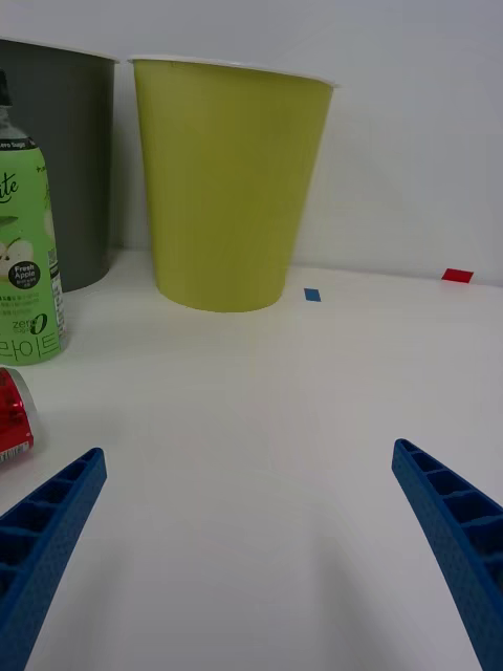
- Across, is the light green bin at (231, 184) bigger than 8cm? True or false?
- true
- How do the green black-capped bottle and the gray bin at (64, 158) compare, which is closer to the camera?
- the green black-capped bottle
